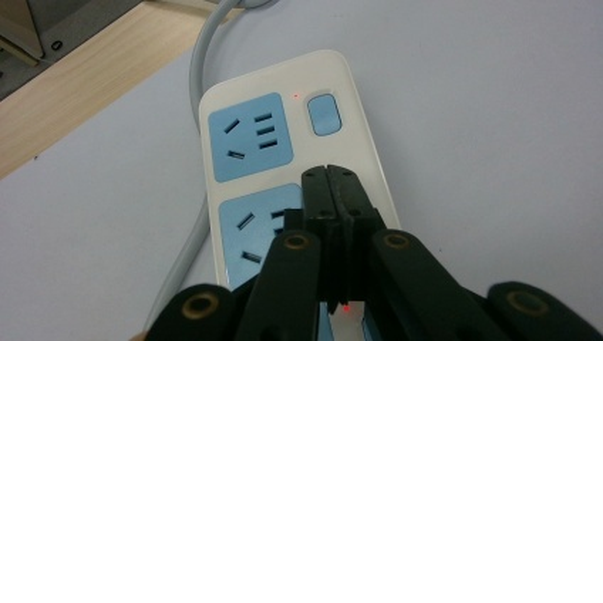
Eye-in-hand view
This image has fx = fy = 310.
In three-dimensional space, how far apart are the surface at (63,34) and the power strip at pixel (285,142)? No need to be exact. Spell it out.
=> Sixty-five inches
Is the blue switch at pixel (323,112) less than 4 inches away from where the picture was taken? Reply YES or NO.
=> NO
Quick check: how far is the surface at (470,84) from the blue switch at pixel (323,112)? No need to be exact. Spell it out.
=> Three inches
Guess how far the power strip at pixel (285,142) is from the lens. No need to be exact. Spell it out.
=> Five inches
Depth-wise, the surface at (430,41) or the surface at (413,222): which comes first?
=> The surface at (413,222)
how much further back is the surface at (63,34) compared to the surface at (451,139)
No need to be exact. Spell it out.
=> Forty-six inches
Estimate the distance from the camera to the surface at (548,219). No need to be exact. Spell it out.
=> Five inches
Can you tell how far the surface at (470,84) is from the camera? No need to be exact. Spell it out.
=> Six inches
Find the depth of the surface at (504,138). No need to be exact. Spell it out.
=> Five inches
